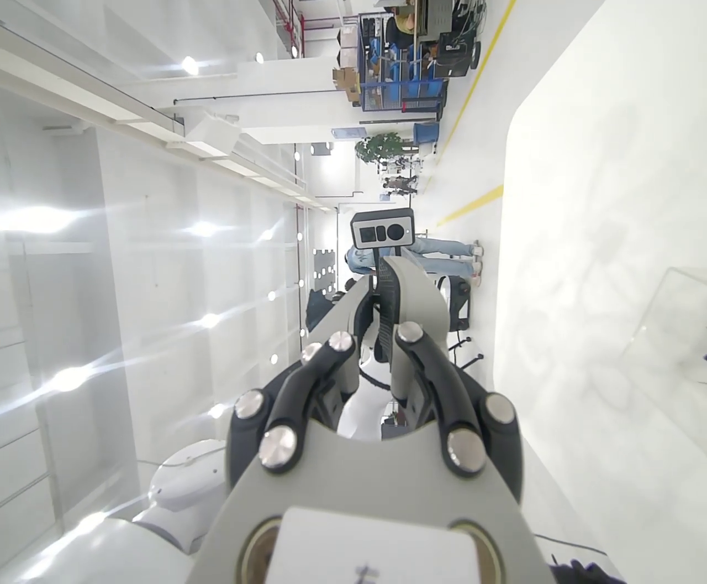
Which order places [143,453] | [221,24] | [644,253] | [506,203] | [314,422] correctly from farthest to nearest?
[221,24] > [143,453] > [506,203] > [644,253] > [314,422]

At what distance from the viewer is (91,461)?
3.708 metres

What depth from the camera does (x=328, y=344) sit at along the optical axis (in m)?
0.086

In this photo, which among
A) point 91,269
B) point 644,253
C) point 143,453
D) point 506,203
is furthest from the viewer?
point 143,453

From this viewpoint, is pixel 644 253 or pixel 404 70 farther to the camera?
pixel 404 70

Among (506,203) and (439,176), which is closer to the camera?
(506,203)

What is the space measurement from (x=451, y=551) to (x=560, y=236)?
1.268 feet

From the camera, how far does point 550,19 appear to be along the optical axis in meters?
1.532

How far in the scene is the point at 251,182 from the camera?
20.410 feet

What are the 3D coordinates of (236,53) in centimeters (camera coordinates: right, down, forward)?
(-299.7, -472.8, 530.8)

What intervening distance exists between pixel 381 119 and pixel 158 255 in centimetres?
490.1

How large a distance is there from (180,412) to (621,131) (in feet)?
21.536

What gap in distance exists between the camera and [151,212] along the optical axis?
14.217ft

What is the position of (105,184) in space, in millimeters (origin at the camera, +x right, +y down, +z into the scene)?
(-4186, -1367, 3811)

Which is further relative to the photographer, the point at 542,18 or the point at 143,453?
the point at 143,453

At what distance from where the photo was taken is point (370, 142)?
5470 millimetres

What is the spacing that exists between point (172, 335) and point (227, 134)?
4.070 m

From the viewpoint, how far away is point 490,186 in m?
2.343

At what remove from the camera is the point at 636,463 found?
0.215 m

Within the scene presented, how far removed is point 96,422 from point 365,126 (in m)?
6.850

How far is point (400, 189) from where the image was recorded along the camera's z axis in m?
7.062

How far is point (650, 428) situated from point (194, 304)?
6.118 metres

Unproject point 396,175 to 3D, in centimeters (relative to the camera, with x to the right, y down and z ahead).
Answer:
(61.1, -271.6, 683.8)
